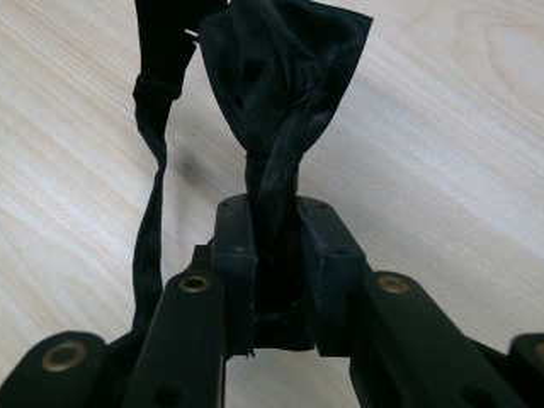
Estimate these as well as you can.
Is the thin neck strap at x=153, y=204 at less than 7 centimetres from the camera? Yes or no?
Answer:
no
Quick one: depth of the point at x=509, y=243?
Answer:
14.8 centimetres
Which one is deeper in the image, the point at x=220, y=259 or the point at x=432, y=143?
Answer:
the point at x=432, y=143
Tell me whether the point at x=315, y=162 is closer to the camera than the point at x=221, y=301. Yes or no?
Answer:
no
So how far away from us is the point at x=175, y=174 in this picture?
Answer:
15.8 centimetres
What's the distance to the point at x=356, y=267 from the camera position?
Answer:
7.3 centimetres
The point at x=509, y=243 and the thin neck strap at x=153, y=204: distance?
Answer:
14.0 centimetres
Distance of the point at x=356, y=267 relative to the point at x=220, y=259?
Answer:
2.7 centimetres
